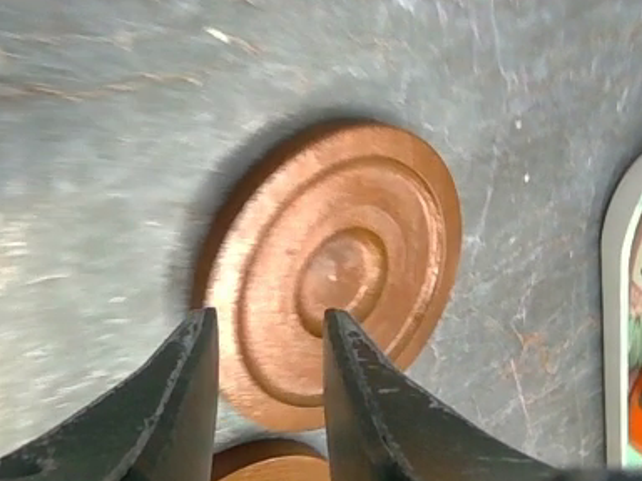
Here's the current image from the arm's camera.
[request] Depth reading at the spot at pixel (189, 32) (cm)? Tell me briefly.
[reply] Measured from the camera, the spot at pixel (189, 32) is 18.9 centimeters away.
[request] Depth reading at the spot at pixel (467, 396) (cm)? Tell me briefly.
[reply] Measured from the camera, the spot at pixel (467, 396) is 33.4 centimeters away.
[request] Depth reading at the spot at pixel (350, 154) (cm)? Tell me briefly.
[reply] Measured from the camera, the spot at pixel (350, 154) is 22.6 centimeters away.
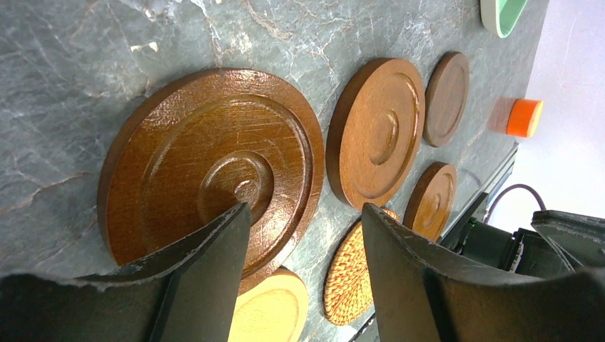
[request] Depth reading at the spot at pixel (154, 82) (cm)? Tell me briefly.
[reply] Measured from the camera, the spot at pixel (154, 82) is 11.0 centimeters away.
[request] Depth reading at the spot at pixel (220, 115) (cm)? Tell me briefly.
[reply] Measured from the camera, the spot at pixel (220, 115) is 12.4 centimeters away.
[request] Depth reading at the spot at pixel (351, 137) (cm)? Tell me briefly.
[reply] Measured from the camera, the spot at pixel (351, 137) is 18.9 centimeters away.
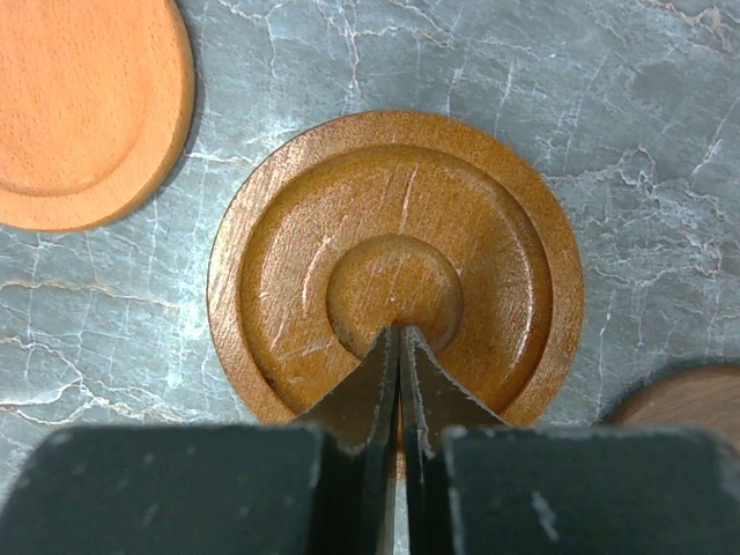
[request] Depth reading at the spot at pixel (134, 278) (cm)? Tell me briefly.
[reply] Measured from the camera, the spot at pixel (134, 278) is 16.3 centimeters away.
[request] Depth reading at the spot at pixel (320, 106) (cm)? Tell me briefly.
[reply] Measured from the camera, the spot at pixel (320, 106) is 14.8 centimeters away.
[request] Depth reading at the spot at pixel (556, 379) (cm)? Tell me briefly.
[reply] Measured from the camera, the spot at pixel (556, 379) is 14.4 centimeters away.
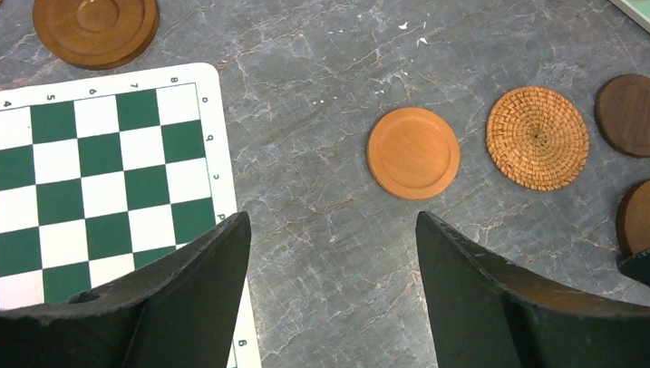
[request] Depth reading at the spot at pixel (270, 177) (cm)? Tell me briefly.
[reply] Measured from the camera, the spot at pixel (270, 177) is 36.6 centimeters away.
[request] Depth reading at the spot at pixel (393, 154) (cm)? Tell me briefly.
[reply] Measured from the camera, the spot at pixel (393, 154) is 36.9 centimeters away.
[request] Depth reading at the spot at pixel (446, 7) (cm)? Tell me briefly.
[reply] Measured from the camera, the spot at pixel (446, 7) is 40.3 centimeters away.
